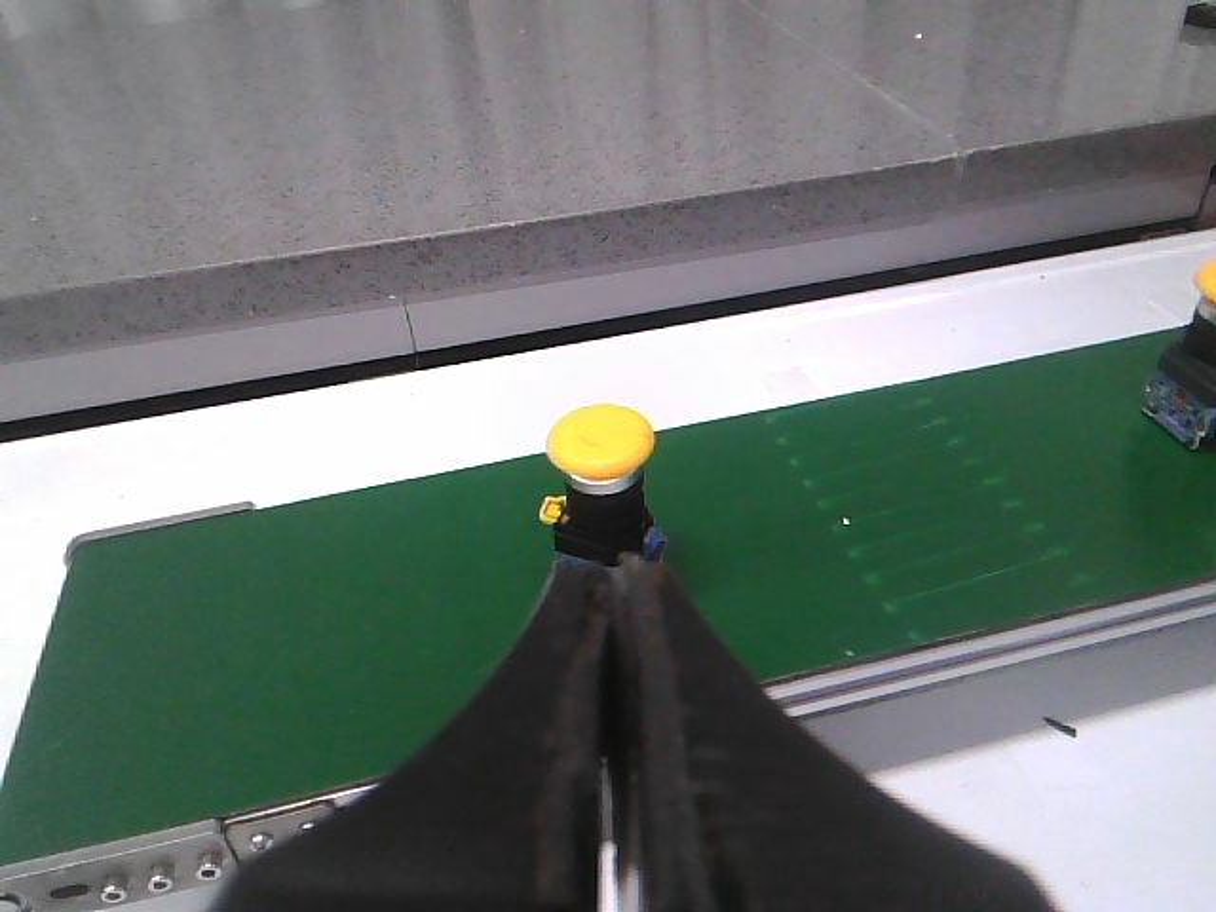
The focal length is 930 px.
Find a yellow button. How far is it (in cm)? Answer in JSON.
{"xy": [601, 441], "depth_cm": 31.9}
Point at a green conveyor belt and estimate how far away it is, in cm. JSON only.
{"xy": [263, 656], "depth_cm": 35.0}
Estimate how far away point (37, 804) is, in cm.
30.5
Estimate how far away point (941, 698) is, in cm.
39.3
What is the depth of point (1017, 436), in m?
0.419
